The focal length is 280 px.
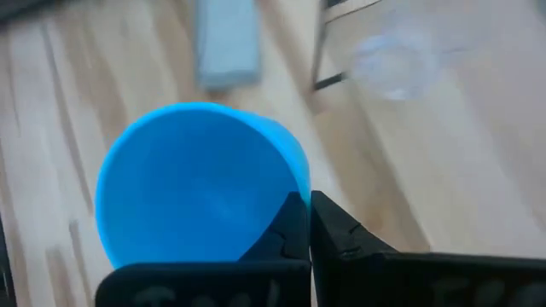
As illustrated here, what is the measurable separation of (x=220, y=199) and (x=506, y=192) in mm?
245

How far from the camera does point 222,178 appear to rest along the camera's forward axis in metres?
0.16

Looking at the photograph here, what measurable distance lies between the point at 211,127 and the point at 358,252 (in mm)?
101

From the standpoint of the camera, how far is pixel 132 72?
45.7 cm

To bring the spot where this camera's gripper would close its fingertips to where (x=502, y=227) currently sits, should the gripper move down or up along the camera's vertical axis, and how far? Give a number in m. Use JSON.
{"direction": "down", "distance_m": 0.043}

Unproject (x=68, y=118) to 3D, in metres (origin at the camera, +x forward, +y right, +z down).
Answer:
(0.449, -0.335, -0.059)

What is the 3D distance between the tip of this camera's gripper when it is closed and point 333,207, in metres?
0.02

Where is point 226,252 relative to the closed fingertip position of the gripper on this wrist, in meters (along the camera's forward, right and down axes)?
(0.034, -0.035, 0.032)

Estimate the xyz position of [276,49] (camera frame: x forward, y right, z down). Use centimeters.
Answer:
(44.5, 0.5, -17.1)

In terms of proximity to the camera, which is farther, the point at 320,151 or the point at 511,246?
the point at 320,151

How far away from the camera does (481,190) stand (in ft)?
0.79

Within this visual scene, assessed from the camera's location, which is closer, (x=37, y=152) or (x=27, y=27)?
(x=37, y=152)

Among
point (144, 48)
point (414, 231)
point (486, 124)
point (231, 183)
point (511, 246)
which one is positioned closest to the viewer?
point (231, 183)

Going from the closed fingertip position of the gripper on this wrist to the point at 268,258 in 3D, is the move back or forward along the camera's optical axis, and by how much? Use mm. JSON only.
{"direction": "back", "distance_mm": 50}

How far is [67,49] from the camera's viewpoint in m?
0.48

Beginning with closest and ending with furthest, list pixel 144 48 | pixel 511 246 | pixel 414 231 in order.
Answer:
pixel 511 246 < pixel 414 231 < pixel 144 48

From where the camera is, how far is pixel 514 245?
229 millimetres

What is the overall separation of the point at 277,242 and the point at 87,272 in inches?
17.73

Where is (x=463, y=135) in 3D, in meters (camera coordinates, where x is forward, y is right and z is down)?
(0.251, 0.173, -0.018)

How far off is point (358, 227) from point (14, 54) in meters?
0.66

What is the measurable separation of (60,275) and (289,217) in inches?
18.53

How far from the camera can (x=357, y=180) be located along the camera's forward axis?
39.5cm

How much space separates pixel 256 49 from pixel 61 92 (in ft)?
1.10

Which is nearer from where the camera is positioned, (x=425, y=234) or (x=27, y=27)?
(x=425, y=234)

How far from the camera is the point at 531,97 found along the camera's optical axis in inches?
9.96

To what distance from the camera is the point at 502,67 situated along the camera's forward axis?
0.26 metres

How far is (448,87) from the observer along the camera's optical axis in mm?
262
